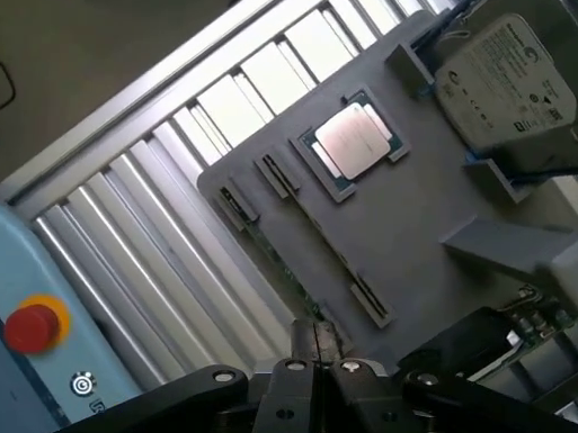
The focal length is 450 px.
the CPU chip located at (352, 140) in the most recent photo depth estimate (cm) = 30.3
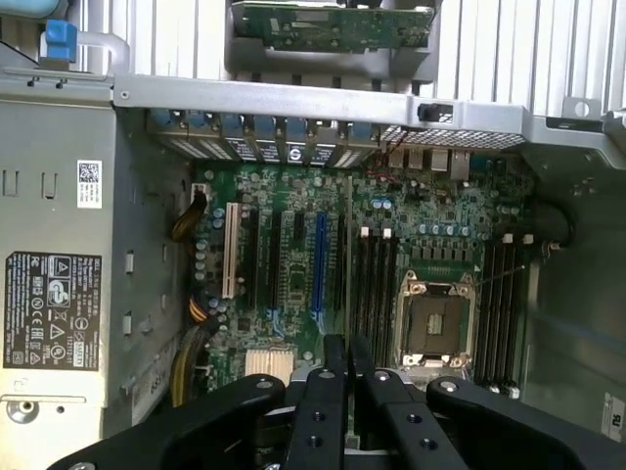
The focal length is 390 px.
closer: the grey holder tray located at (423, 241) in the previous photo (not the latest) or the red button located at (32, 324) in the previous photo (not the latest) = red button
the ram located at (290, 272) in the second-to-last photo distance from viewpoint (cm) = 32.0
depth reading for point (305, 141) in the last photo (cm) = 25.5
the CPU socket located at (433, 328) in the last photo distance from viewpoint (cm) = 37.1
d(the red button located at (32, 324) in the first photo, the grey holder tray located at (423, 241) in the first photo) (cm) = 26.5
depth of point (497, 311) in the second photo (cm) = 37.4
